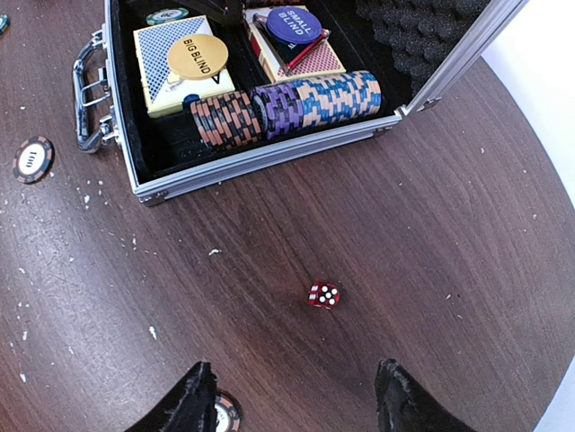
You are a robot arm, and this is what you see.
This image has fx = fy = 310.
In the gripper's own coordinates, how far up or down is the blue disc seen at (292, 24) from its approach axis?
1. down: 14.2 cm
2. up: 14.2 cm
2

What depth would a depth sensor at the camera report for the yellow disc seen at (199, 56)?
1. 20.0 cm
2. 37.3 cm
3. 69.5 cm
1

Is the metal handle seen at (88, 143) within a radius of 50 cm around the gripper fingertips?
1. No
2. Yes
2

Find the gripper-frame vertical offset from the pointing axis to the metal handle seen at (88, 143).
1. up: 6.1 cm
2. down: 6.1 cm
1

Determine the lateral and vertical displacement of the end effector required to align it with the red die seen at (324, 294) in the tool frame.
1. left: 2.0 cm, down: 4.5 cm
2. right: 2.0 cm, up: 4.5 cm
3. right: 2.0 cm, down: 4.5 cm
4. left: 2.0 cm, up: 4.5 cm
3

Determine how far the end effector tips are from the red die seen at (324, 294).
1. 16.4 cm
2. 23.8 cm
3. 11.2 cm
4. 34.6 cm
3

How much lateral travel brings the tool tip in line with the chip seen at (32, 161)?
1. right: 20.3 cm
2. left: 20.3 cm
2

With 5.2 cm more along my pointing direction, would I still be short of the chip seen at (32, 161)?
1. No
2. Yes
2

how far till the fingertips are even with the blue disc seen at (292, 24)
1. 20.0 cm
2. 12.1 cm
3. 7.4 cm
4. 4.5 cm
1

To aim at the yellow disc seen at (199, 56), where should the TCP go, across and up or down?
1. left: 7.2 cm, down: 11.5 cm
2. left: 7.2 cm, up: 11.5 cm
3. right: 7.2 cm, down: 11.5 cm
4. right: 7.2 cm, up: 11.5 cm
2

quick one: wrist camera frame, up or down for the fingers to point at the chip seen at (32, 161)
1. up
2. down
1

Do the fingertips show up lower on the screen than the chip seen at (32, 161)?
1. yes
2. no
1

